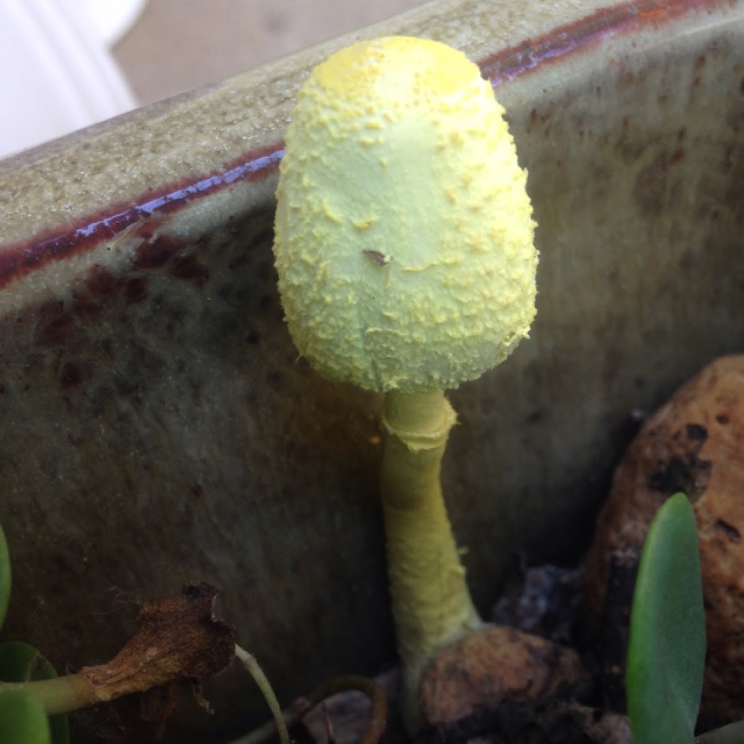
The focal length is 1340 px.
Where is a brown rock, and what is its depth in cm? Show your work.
Pixel: (496, 674)
Endpoints: (419, 689), (578, 658)
Size in the image = √((578 - 419)² + (689 - 658)²) = 162 px
Physical size ≈ 1.5 cm
Distance from the camera = focal length × physical size / size in the image = 1340 × 1.5 / 162 = 12.4 cm
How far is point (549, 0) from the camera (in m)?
0.117
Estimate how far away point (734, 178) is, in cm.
12.7
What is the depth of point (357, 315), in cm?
9.7
